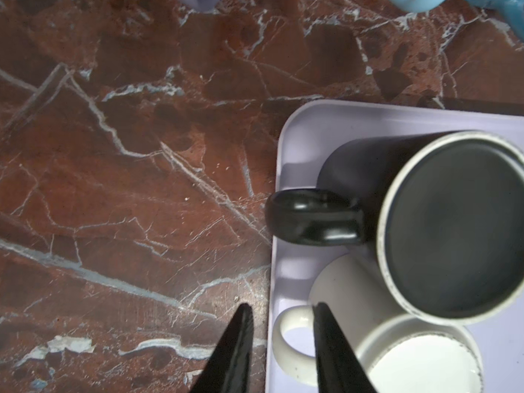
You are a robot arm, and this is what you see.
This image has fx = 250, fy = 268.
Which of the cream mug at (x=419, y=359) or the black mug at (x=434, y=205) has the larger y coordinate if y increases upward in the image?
the black mug
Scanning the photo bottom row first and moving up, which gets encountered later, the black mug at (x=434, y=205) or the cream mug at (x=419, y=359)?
the black mug
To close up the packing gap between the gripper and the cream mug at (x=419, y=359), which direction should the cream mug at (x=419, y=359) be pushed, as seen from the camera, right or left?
left
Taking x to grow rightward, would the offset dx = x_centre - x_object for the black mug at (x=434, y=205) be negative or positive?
negative
